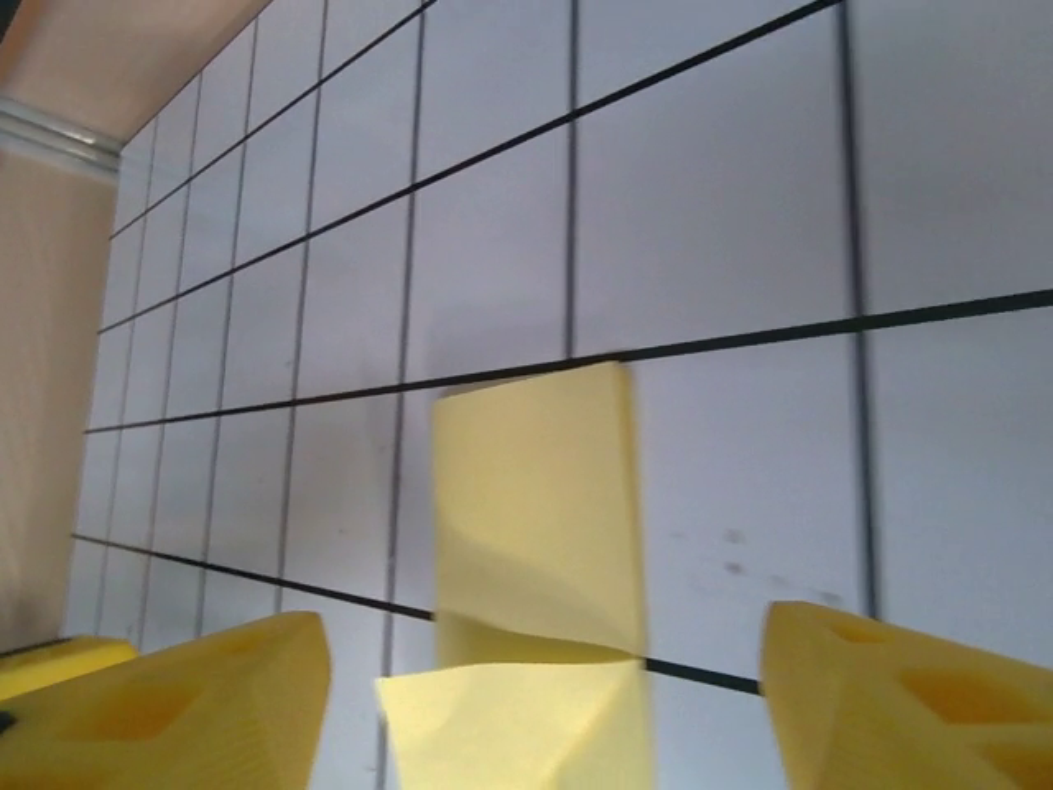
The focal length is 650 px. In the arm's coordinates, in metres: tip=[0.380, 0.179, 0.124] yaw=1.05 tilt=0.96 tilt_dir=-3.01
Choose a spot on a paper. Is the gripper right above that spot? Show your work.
Paper: pixel (535, 496)
Where the gripper would land: (812, 603)
Gap right in the image ≈ -0.096 m
Gap up in the image ≈ 0.036 m
Image right, in the arm's axes = (cos(yaw), sin(yaw)) = (cos(1.05), sin(1.05)) = (0.498, 0.867)
Image up, in the arm's axes = (-sin(yaw), cos(yaw)) = (-0.867, 0.498)
Move = gap right × image right + gap up × image up = -0.096 × (0.498, 0.867) + 0.036 × (-0.867, 0.498) = (-0.079, -0.065) m
New position = tip + move = (0.380, 0.179) + (-0.079, -0.065) = (0.301, 0.114) m
Length of the move = √((-0.079)² + (-0.065)²) = 0.102 m
Lined up (within 0.02 m)? 0.102 ≥ 0.02, so no
